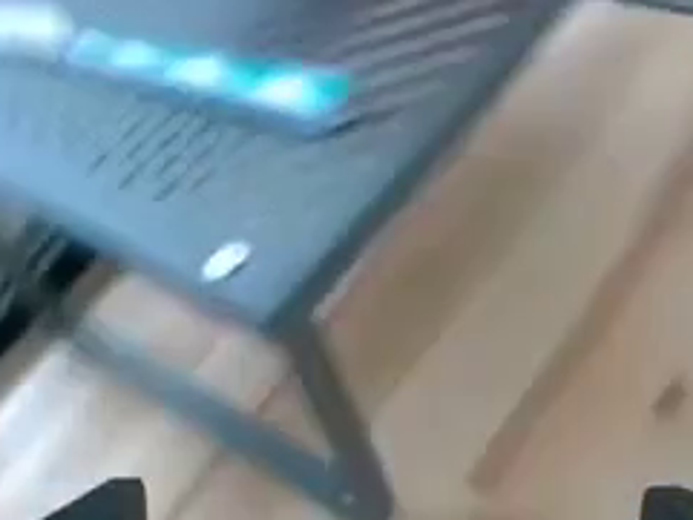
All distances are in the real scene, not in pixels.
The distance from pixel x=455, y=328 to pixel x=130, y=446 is 0.147 m.
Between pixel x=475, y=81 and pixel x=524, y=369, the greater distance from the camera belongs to pixel x=524, y=369.
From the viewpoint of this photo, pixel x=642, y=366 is 0.357 m away.
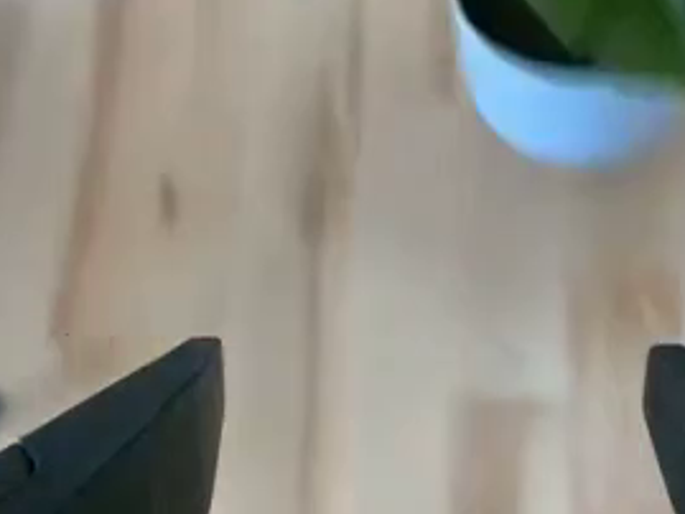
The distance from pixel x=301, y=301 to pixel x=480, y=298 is 0.073 m.
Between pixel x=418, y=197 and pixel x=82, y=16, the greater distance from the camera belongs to pixel x=82, y=16.
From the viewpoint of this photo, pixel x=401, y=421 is 0.322 m away.
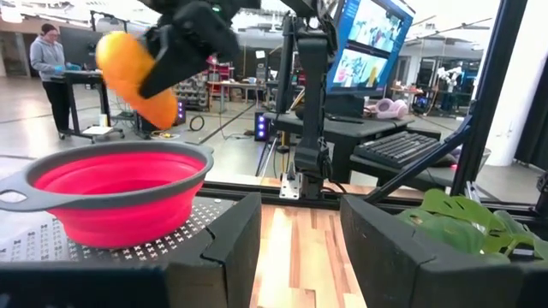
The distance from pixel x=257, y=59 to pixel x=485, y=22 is 3.790 m.
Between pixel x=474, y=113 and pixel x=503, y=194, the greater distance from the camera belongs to pixel x=503, y=194.
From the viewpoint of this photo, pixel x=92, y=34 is 3.480 m away.
